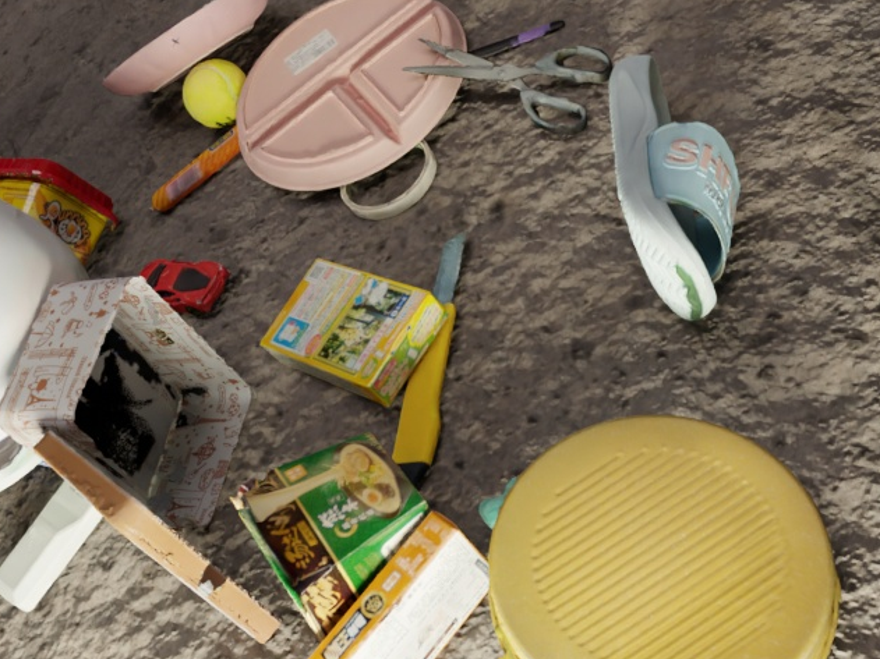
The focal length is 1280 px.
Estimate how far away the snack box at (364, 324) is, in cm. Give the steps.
Endpoints: (290, 296), (423, 355)
True size ≈ 11.2 cm
Size in pixels = √((423 − 290)² + (355 − 296)²) = 145 px
Distance = focal length × true size ÷ size in pixels = 1280 × 11.2 ÷ 145 = 98.9 cm
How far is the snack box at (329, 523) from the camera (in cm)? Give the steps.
Endpoints: (241, 484), (335, 619)
True size ≈ 10.7 cm
Size in pixels = √((335 − 241)² + (619 − 484)²) = 165 px
Distance = focal length × true size ÷ size in pixels = 1280 × 10.7 ÷ 165 = 83.0 cm
